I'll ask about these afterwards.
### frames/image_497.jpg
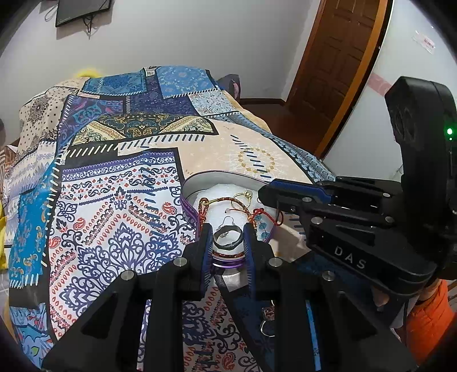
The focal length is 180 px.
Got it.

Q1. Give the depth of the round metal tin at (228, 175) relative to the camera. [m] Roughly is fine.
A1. Approximately 0.19m.

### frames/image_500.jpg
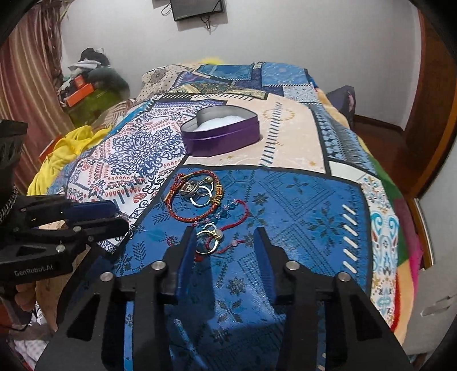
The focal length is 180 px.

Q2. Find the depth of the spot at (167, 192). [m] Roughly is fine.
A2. Approximately 0.18m.

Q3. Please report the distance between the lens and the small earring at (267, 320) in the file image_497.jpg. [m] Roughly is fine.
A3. Approximately 0.12m.

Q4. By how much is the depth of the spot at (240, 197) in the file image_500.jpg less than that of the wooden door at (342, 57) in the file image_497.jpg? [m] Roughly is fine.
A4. 0.91m.

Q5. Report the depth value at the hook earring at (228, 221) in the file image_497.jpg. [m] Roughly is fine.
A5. Approximately 0.16m.

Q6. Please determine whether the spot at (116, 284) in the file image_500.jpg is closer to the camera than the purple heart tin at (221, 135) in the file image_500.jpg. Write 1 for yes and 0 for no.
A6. 1

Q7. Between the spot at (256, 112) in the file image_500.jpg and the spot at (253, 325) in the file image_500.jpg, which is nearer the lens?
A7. The spot at (253, 325) in the file image_500.jpg.

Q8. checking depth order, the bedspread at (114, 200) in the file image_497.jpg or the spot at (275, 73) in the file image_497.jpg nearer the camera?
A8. The bedspread at (114, 200) in the file image_497.jpg.

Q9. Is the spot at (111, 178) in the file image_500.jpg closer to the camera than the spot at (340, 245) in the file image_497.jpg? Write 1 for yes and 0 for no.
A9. 0

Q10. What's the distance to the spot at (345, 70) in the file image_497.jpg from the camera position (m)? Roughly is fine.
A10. Approximately 1.11m.

